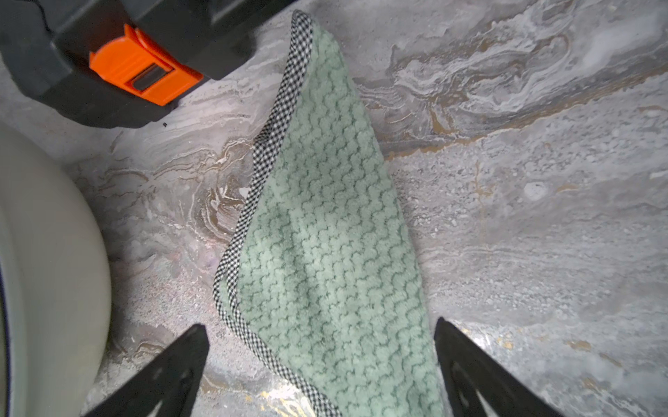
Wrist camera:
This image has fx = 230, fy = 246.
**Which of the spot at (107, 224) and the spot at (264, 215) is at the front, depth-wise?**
The spot at (264, 215)

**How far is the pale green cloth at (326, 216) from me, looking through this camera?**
15.0 cm

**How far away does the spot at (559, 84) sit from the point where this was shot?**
13.0 cm

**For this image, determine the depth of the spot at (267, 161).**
15.3 cm

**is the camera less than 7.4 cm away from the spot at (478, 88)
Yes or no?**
No

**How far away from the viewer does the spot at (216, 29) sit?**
13.4 cm

